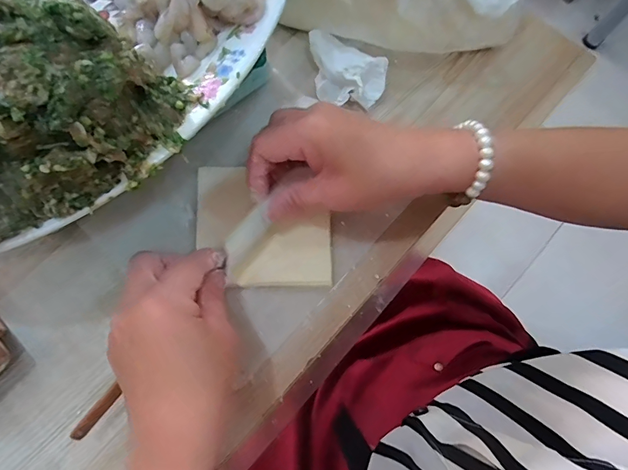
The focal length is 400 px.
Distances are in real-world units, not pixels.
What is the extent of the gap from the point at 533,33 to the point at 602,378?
0.301m

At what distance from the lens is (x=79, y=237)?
303 mm

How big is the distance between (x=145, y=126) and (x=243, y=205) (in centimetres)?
10.4

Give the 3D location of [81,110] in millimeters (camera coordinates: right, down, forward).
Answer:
(-105, -56, 180)

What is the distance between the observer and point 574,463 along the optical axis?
20.6 cm

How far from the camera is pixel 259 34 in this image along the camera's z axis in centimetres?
23.4

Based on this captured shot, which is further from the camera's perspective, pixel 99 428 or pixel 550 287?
pixel 550 287

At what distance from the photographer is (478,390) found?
0.995 feet

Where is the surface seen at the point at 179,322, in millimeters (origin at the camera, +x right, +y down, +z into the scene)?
(-72, 46, 212)

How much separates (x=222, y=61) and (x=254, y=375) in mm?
207

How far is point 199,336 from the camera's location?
0.708 ft

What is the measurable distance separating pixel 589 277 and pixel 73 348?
735mm

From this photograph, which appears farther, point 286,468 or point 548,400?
point 286,468

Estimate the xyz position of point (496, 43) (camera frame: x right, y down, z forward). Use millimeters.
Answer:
(160, -168, 349)

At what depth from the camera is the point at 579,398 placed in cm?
23.2

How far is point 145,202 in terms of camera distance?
1.024ft

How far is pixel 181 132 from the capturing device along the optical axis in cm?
21.7

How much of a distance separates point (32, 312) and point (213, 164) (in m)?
0.172

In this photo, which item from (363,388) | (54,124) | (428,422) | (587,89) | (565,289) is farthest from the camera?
(587,89)

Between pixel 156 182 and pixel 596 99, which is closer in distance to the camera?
pixel 156 182

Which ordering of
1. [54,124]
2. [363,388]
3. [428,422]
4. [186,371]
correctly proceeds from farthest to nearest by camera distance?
[363,388]
[428,422]
[186,371]
[54,124]

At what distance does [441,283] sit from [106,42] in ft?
1.414

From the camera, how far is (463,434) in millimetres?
265
